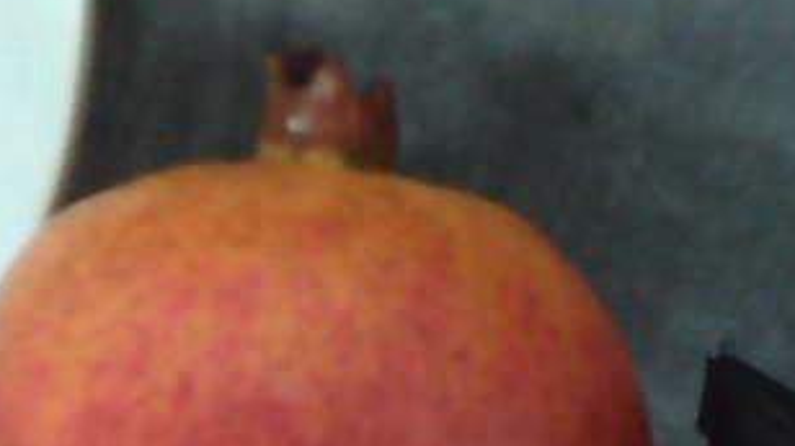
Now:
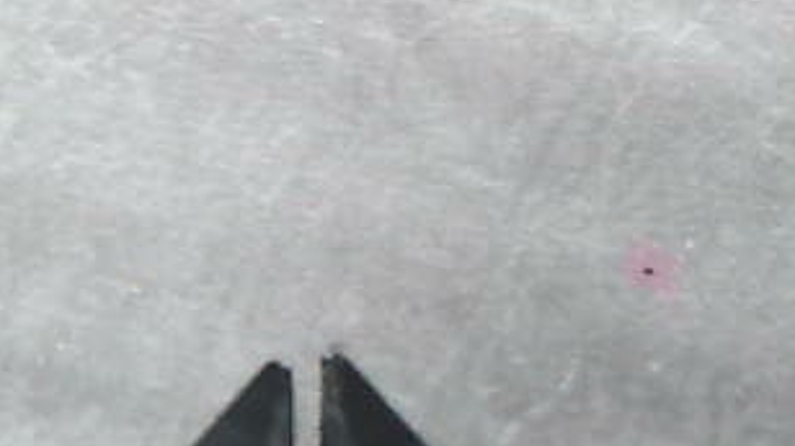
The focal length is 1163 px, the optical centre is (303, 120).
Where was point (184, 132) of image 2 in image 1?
out of view
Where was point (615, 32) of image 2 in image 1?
out of view
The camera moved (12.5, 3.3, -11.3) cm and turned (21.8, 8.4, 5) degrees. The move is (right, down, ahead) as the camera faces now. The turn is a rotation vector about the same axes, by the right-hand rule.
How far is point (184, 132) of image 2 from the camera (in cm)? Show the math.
Match in image 1: out of view, so can't triangulate
Depth by eye ≈ 26.3 cm
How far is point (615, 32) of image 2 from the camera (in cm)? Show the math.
Match in image 1: out of view, so can't triangulate
Depth by eye ≈ 26.1 cm
